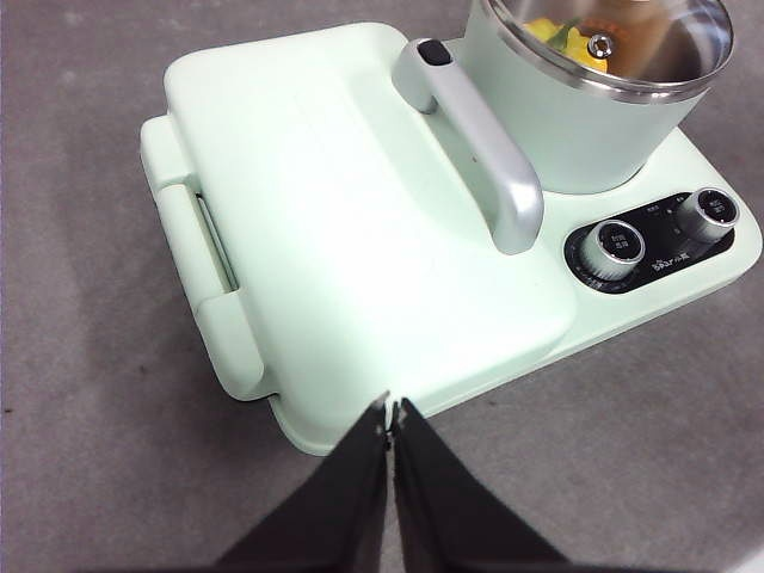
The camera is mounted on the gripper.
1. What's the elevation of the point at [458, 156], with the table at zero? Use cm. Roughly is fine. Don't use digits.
ten centimetres
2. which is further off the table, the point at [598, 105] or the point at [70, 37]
the point at [598, 105]
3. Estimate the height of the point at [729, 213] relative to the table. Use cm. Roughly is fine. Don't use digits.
seven centimetres
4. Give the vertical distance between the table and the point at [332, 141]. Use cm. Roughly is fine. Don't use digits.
nine centimetres
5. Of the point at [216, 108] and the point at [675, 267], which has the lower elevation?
the point at [675, 267]
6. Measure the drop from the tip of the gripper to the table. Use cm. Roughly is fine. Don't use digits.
twenty-one centimetres
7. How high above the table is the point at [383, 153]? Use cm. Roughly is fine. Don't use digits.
nine centimetres
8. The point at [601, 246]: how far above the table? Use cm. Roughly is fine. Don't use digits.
seven centimetres
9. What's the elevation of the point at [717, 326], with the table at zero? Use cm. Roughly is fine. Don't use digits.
zero centimetres
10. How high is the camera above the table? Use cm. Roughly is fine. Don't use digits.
thirty-three centimetres
